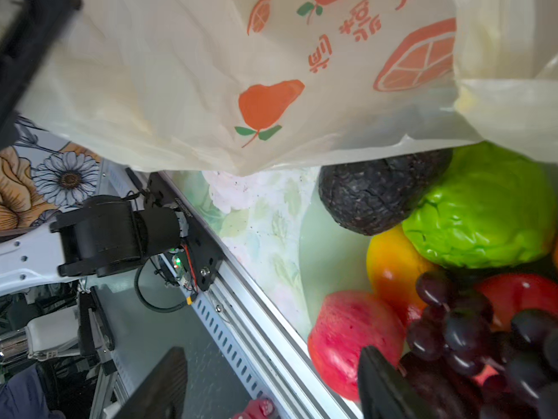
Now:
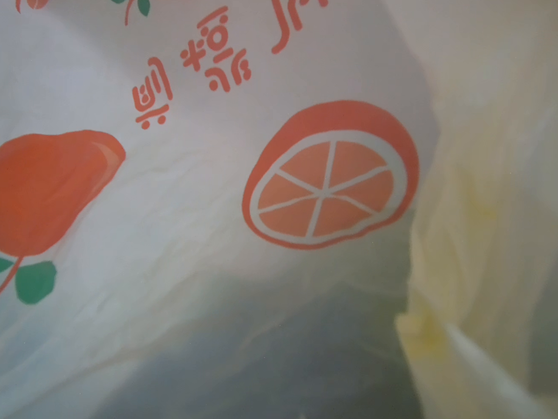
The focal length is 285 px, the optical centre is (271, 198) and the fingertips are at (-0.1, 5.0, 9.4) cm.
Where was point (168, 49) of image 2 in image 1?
[332, 28]
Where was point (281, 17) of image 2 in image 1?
out of view
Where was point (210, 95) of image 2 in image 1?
[355, 44]
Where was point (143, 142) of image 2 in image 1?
[314, 78]
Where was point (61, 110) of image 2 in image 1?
[269, 74]
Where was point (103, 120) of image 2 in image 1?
[291, 74]
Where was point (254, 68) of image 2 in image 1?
[383, 22]
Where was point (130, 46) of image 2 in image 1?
[309, 34]
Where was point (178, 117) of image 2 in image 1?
[335, 61]
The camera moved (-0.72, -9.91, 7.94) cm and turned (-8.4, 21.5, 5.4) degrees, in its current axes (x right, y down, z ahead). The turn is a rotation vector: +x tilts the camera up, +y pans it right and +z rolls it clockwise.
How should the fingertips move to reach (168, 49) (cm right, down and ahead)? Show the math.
In image 1: (332, 28)
Lens distortion: small, but non-square pixels can throw off triangulation
Depth ≈ 15.0 cm
Right of the camera ≈ -5.4 cm
Down from the camera ≈ -7.4 cm
From the fingertips = (right, down, depth) − fingertips = (-5.4, -7.4, 15.0) − (-0.1, 5.0, 9.4) = (-5.3, -12.4, 5.6) cm
Between the fingers? no
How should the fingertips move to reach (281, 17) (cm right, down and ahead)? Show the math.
In image 1: out of view, so can't triangulate
Depth ≈ 12.8 cm
Right of the camera ≈ 0.4 cm
Down from the camera ≈ -7.7 cm
From the fingertips = (right, down, depth) − fingertips = (0.4, -7.7, 12.8) − (-0.1, 5.0, 9.4) = (0.5, -12.7, 3.4) cm
Between the fingers? no
